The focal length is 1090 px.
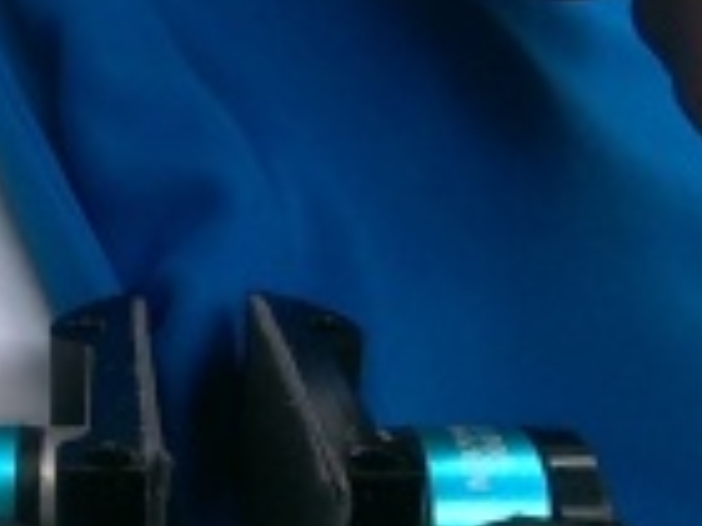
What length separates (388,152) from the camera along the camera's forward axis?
169 millimetres

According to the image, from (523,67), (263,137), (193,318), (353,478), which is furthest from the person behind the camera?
(523,67)

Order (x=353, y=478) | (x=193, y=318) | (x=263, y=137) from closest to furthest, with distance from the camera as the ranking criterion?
(x=353, y=478) < (x=193, y=318) < (x=263, y=137)

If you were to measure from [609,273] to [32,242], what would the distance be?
0.107 m

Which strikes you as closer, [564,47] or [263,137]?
[263,137]

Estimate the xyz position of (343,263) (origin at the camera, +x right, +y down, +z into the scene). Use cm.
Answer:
(-0.2, 0.0, 14.6)

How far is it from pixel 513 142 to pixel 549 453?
0.103m

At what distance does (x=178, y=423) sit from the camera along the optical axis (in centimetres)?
10.8

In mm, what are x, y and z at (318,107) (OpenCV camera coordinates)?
(-5, -22, 161)

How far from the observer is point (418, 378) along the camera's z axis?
14.7 centimetres

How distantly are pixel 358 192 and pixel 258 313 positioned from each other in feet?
0.185

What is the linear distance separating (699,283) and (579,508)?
11.9cm

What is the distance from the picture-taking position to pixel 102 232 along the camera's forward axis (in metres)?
0.116

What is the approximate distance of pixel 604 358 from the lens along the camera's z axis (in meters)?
0.178

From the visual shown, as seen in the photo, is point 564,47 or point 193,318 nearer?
point 193,318

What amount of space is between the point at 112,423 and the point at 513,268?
0.103 meters

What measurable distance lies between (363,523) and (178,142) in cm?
6.1

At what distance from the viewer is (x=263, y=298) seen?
0.108 metres

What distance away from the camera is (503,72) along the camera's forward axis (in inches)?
7.57

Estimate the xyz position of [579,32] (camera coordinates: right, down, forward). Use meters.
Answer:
(0.038, -0.040, 0.210)

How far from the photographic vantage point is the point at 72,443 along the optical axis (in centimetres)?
7.8

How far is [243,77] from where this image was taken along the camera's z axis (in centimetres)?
15.2

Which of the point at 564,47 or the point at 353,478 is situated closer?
the point at 353,478
